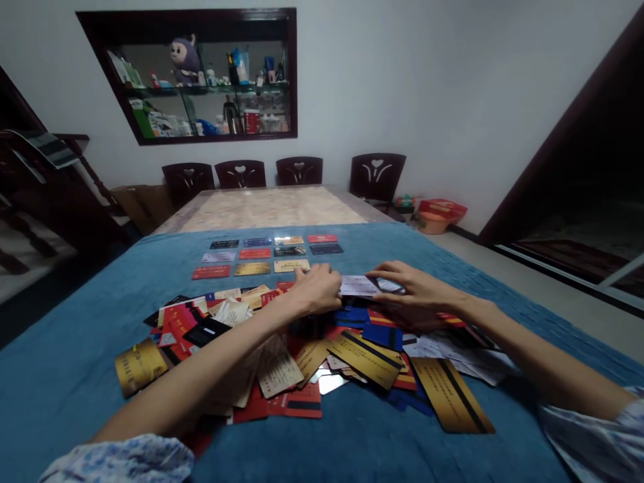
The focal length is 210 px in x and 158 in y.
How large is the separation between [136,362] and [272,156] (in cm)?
190.6

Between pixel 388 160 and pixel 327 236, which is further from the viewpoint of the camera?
pixel 388 160

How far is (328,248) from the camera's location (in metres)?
0.624

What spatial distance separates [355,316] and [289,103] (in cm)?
202.6

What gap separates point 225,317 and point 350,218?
671 mm

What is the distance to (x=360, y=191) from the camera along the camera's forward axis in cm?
199.9

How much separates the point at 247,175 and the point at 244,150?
0.904 ft

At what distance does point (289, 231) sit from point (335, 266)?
27.0cm

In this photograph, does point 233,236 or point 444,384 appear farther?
point 233,236

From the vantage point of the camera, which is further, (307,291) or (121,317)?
(121,317)

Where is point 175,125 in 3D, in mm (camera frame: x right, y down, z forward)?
(-1137, -1214, 1463)

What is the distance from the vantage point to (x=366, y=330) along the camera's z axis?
0.347 meters

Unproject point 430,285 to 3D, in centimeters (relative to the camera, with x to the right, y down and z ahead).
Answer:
(15.5, 8.7, 34.8)

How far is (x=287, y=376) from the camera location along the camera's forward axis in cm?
26.5

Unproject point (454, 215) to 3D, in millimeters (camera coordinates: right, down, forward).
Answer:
(1231, -331, 2326)

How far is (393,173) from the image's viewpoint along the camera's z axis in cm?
187.5

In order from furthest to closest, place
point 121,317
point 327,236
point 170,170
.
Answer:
point 170,170 → point 327,236 → point 121,317

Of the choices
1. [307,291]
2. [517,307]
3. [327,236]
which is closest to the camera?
[307,291]

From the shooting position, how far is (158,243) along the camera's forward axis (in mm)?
592

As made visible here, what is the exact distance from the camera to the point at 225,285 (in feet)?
1.428

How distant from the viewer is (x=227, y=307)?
362 millimetres

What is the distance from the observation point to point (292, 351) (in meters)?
0.298

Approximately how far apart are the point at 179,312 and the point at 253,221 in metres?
0.544
